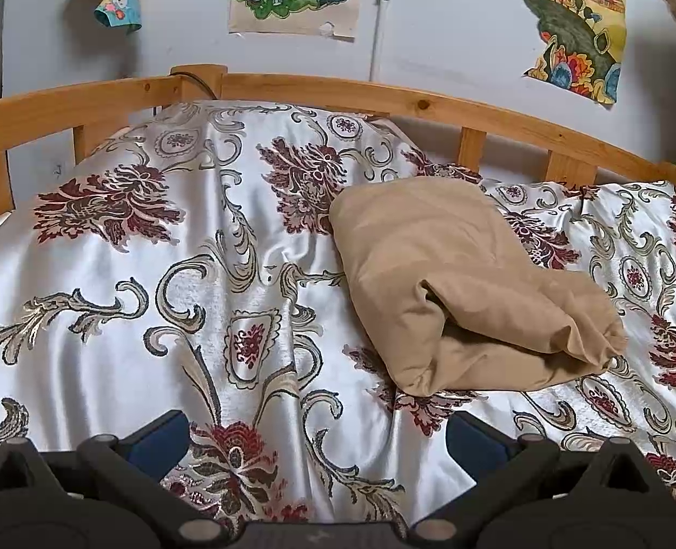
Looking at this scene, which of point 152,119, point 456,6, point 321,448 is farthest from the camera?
point 456,6

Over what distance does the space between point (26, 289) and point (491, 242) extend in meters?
0.417

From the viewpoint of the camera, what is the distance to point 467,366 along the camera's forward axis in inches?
11.32

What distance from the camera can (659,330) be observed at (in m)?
0.401

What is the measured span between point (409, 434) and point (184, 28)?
0.866 meters

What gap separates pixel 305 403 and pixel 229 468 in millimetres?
77

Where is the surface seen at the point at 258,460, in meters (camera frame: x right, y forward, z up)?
(-0.044, 0.202, -0.103)

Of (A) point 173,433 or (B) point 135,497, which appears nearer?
(B) point 135,497

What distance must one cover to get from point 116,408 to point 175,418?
0.318 ft

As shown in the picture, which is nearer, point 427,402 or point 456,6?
point 427,402

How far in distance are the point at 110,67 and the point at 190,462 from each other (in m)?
0.931

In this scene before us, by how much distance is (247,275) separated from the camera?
1.165ft

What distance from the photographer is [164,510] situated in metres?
0.058

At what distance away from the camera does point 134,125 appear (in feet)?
1.664

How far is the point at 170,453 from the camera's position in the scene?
105mm

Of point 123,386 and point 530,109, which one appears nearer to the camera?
point 123,386

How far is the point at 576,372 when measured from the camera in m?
0.308

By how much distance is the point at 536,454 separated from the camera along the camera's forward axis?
7.9 centimetres

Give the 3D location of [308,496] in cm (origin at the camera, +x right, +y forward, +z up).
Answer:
(-1.5, 18.6, -11.6)

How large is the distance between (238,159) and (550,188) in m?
0.582

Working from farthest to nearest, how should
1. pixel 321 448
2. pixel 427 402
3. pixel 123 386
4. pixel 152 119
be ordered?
1. pixel 152 119
2. pixel 427 402
3. pixel 321 448
4. pixel 123 386

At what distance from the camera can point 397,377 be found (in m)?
0.276

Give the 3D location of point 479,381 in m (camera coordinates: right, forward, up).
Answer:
(0.111, 0.289, -0.081)
